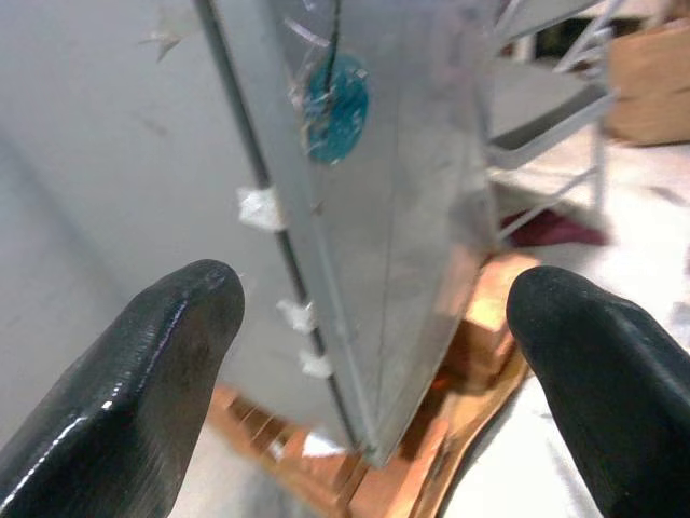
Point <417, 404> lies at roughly 63.0cm from the camera.
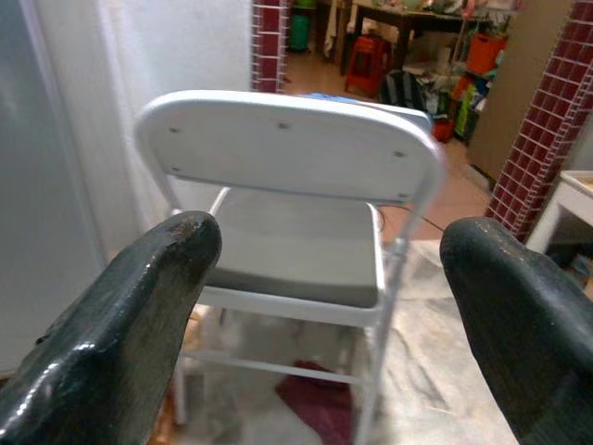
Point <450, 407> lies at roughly 87.8cm from the camera.
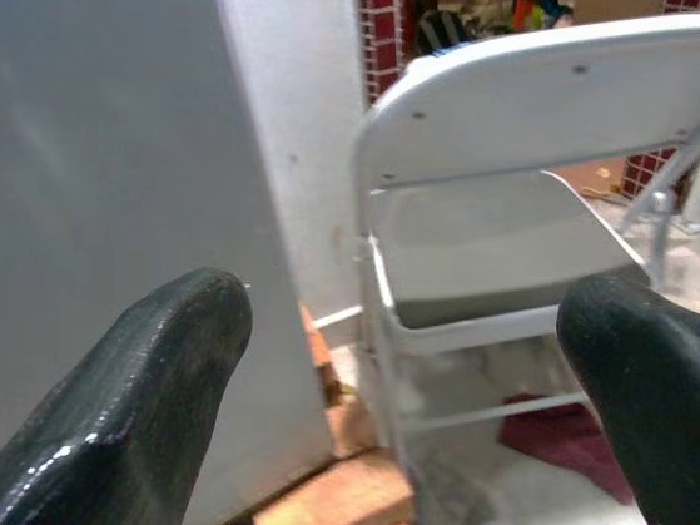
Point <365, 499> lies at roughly 68.4cm from the camera.
